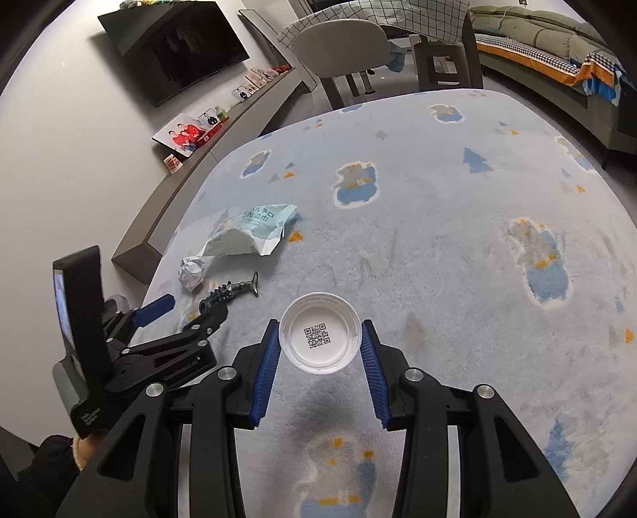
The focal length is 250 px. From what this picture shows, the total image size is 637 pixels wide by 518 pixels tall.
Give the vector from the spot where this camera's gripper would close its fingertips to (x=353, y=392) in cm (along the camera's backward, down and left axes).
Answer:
(-2.2, 4.5, -2.2)

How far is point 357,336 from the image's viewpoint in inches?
4.49

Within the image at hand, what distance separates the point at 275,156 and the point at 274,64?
2.77 m

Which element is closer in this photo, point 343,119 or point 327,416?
point 327,416

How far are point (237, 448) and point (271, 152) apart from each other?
458 mm

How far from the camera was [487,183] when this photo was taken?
19.9 cm

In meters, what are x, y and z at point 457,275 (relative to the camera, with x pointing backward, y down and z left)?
(-0.167, 0.003, -0.105)

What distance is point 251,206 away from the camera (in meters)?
0.33

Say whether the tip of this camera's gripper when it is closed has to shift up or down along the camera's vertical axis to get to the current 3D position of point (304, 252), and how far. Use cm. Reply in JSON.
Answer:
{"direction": "up", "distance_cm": 5.6}

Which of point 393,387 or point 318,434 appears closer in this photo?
point 393,387

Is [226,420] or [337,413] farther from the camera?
[337,413]

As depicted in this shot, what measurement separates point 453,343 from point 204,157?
1.09m

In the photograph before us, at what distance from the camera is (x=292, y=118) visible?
74.92 inches

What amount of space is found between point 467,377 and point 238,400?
137 mm

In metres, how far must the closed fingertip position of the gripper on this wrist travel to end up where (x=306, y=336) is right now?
0.01

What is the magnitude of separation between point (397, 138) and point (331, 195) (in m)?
0.14

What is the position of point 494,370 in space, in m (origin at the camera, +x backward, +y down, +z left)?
(-0.119, 0.064, -0.113)

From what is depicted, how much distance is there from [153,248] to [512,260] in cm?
85.8

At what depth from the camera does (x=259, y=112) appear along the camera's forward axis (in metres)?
1.33

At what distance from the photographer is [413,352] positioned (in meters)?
0.15

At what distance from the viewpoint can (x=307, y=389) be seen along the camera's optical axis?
0.536ft

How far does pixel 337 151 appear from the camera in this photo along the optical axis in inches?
13.04

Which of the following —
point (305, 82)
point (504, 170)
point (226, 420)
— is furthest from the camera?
point (305, 82)

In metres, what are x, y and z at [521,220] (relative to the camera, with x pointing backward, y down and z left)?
(-0.163, -0.047, -0.184)

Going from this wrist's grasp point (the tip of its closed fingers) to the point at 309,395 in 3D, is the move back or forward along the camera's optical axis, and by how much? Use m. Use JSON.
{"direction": "forward", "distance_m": 0.032}

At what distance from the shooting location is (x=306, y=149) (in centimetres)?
37.1

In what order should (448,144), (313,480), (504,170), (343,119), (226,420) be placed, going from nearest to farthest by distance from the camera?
(226,420) < (313,480) < (504,170) < (448,144) < (343,119)
